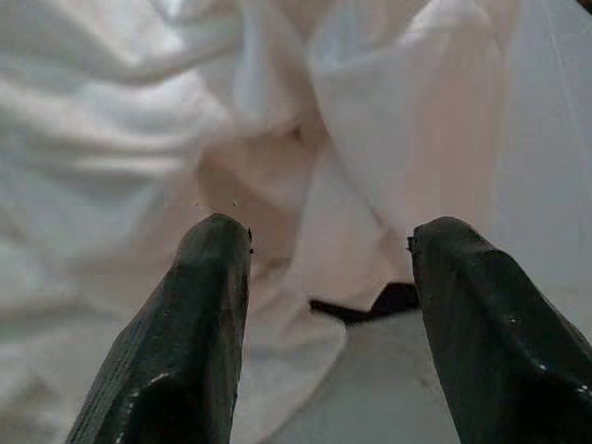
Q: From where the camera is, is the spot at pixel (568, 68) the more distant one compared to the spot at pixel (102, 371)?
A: yep
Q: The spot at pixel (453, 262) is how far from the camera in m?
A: 0.078 m
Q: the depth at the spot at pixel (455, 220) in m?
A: 0.096 m
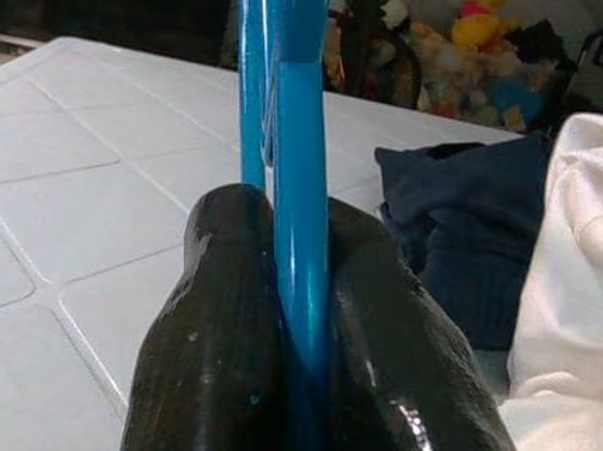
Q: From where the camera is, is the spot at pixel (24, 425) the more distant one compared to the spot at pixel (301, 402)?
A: yep
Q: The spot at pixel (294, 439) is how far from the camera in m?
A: 0.066 m
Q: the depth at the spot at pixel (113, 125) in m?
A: 0.448 m
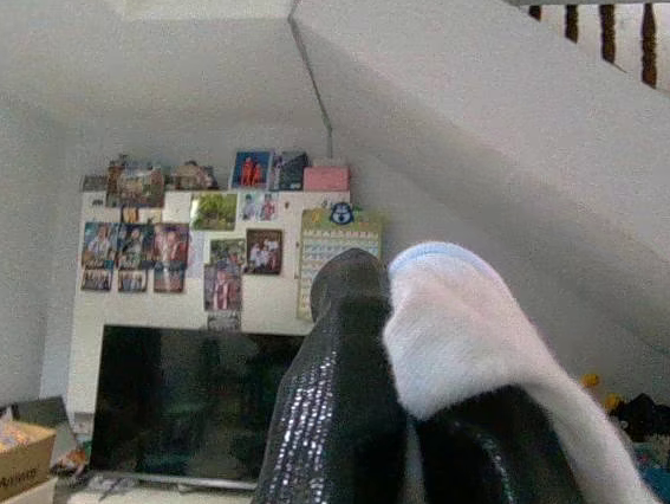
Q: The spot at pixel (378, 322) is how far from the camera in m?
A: 0.065 m
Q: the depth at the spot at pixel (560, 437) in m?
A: 0.061 m
